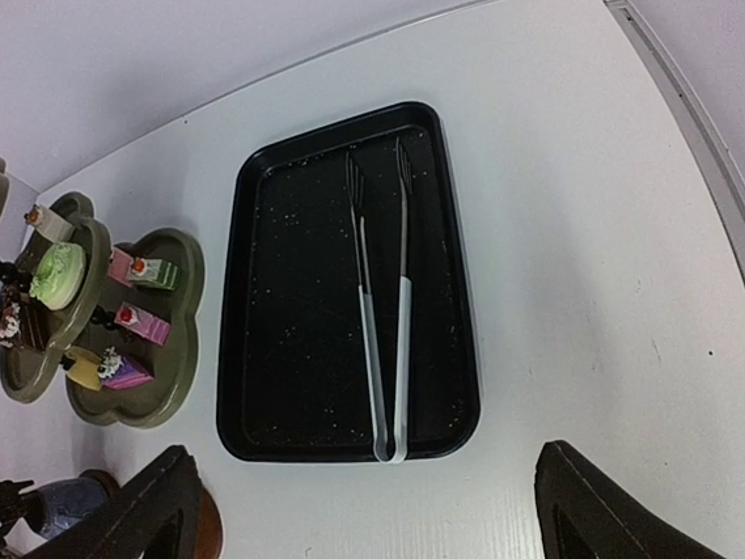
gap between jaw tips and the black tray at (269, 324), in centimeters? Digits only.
35.6

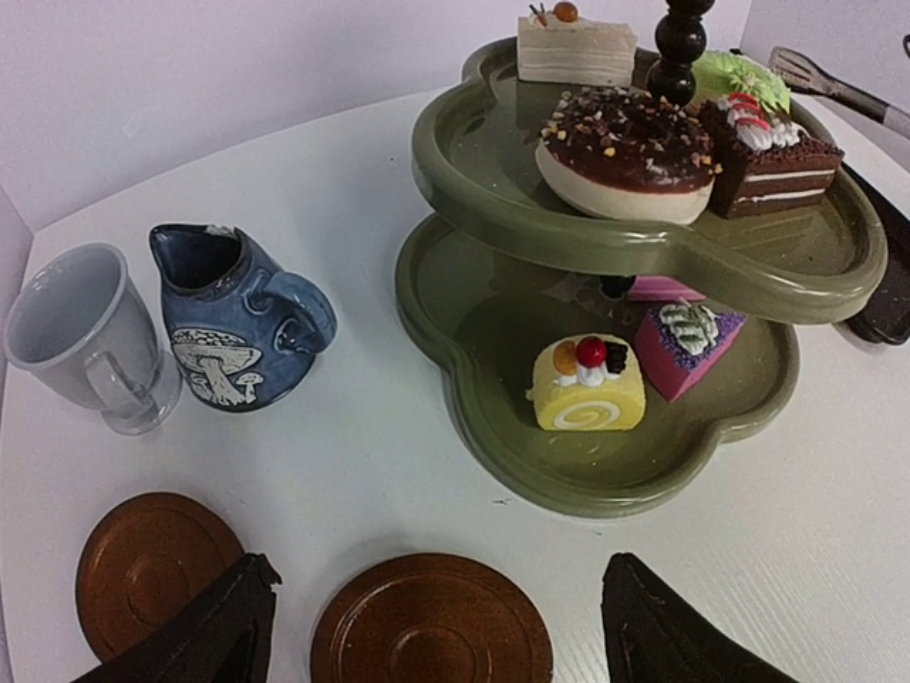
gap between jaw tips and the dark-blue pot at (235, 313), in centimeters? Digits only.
18.2

